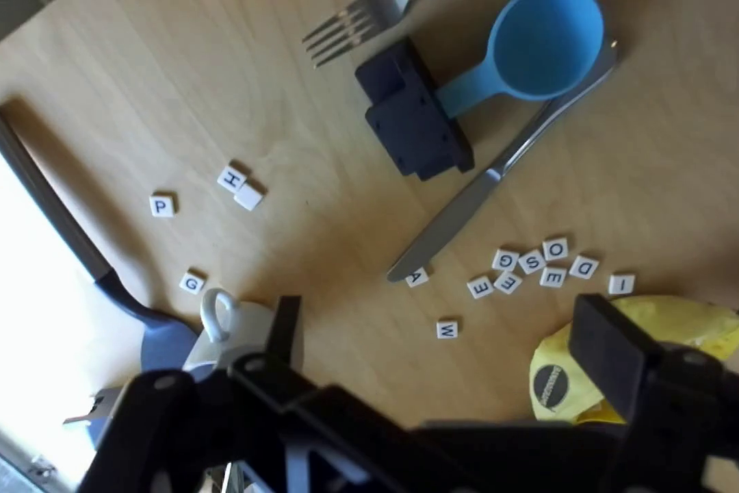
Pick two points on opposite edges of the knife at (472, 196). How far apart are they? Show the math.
Physical size ≈ 24.2 cm
Edge pixels: (392, 281), (615, 47)
Size in the image = √((615 - 392)² + (281 - 47)²) = 323 px
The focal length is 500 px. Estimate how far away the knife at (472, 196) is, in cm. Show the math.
Distance from the camera = focal length · physical size / size in the image = 500 · 24.2 / 323 = 37.5 cm
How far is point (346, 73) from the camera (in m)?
0.37
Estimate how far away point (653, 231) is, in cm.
40.8
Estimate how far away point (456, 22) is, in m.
0.34
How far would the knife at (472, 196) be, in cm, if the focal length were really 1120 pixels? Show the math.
Distance from the camera = focal length · physical size / size in the image = 1120 · 24.2 / 323 = 83.9 cm
